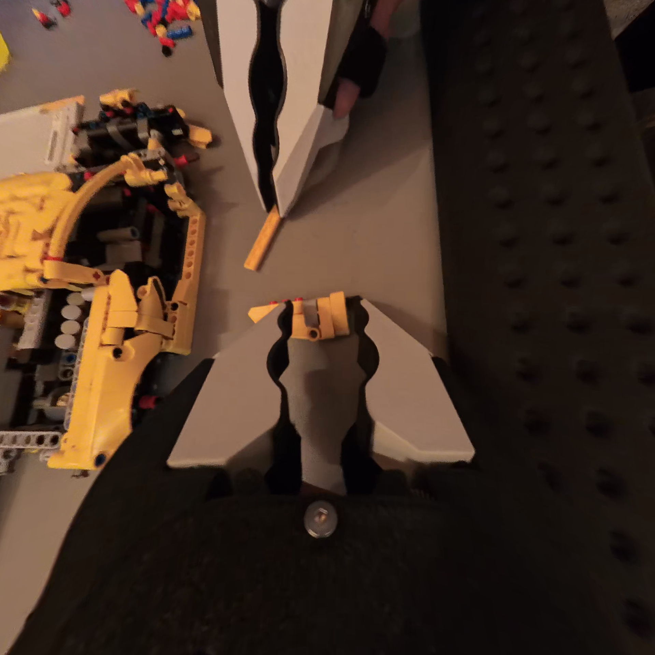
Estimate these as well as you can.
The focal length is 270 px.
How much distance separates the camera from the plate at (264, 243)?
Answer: Around 7.0 inches.
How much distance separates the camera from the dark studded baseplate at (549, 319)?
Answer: Around 5.0 inches.
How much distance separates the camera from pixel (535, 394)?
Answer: Around 4.7 inches.
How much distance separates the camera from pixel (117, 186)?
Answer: Around 6.4 inches.
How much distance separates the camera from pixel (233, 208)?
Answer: Around 7.7 inches.
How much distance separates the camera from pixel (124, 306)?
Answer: Around 5.4 inches.
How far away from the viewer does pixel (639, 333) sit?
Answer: I'd say 4.7 inches.
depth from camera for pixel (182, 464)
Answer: Around 2.4 inches.
